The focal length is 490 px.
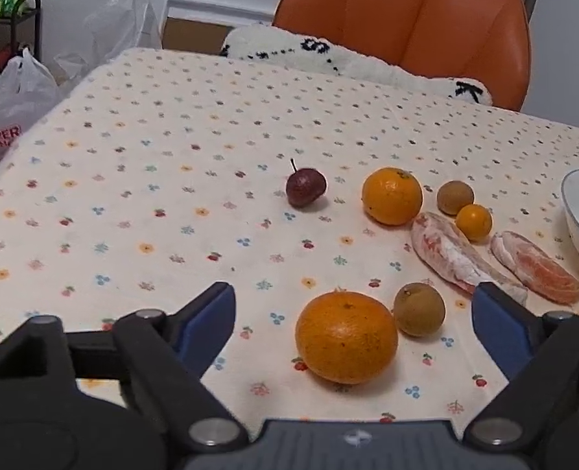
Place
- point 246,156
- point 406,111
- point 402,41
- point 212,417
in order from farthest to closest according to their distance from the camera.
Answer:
1. point 402,41
2. point 406,111
3. point 246,156
4. point 212,417

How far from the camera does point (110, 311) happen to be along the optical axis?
0.218 m

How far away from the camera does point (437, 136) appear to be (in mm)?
453

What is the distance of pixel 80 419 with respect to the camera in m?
0.064

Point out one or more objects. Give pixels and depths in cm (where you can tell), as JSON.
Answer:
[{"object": "orange chair", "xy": [407, 22], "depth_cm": 83.0}, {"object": "big orange", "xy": [347, 338], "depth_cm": 19.1}, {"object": "cloth", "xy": [135, 158], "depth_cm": 32.4}, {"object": "brown fruit", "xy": [418, 308], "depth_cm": 23.1}, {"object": "stem", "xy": [294, 166]}]

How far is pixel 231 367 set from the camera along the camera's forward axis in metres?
0.208

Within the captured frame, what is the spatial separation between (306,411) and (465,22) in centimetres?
80.2

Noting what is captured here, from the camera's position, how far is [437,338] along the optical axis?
241 mm

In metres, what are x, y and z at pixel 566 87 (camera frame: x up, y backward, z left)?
(0.487, -1.390, -0.933)

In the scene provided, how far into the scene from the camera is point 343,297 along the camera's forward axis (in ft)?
0.677

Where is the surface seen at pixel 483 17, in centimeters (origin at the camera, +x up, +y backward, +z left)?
(38.9, -75.7, -34.4)

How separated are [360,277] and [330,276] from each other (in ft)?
0.057

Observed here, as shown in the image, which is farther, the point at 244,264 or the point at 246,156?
the point at 246,156

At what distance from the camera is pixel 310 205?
0.319 meters

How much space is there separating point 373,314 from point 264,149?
203 millimetres

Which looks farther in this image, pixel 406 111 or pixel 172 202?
pixel 406 111

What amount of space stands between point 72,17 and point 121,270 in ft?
5.692

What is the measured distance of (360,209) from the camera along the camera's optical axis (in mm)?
327
